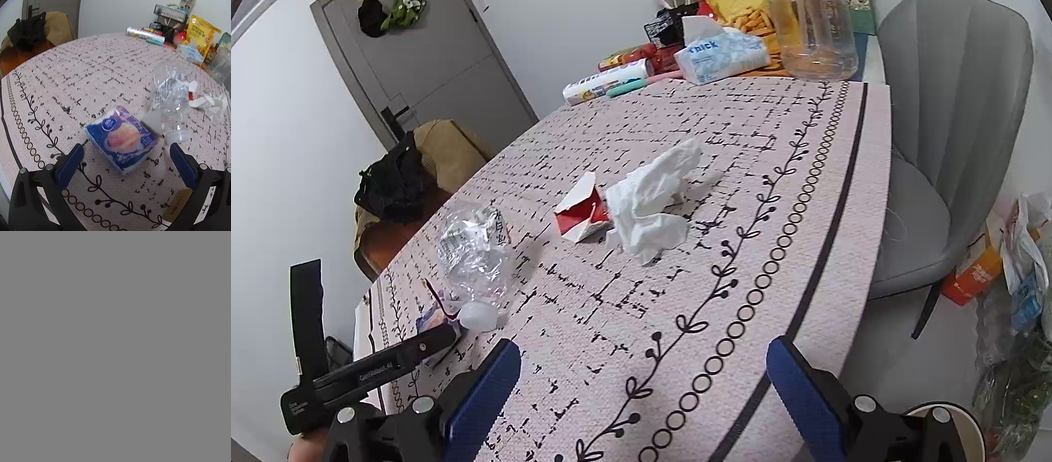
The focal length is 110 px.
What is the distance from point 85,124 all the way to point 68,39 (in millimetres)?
572

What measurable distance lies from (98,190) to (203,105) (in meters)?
0.238

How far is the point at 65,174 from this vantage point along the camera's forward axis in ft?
0.238

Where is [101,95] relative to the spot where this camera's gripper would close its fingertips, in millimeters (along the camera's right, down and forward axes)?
(-35, -66, 45)

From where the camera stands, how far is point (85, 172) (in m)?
0.106

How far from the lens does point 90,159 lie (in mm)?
116

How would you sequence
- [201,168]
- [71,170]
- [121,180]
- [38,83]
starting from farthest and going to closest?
[38,83] > [121,180] > [71,170] > [201,168]

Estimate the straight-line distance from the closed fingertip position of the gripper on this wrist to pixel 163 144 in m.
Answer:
0.053

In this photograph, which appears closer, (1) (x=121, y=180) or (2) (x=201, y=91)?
(1) (x=121, y=180)

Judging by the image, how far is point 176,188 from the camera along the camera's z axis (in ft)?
0.325

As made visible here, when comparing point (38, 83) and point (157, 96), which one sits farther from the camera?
point (38, 83)

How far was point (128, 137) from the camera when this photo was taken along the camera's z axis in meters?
0.117

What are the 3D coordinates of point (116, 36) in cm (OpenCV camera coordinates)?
(-0.6, -37.4, 42.0)

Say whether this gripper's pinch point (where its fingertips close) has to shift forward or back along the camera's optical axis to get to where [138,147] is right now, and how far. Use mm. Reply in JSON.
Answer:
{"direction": "back", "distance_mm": 18}

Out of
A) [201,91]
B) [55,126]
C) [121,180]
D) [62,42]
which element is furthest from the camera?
[62,42]

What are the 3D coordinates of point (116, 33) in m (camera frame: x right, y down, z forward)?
(-0.005, -0.439, 0.467)

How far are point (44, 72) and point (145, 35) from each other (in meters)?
0.486

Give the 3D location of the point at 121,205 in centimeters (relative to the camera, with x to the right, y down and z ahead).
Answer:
(0.3, 9.6, 8.7)

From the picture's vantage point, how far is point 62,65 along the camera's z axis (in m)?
0.220

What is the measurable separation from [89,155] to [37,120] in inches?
3.80

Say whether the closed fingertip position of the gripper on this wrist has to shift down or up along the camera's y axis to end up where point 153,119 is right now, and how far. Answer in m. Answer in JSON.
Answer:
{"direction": "up", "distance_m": 0.028}

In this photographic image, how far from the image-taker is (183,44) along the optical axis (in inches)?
18.44

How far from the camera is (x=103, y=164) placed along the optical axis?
0.114 m

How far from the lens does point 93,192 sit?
0.093 metres

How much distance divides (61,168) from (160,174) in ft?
0.354

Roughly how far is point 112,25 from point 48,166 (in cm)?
140.7

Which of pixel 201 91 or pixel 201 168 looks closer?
pixel 201 168
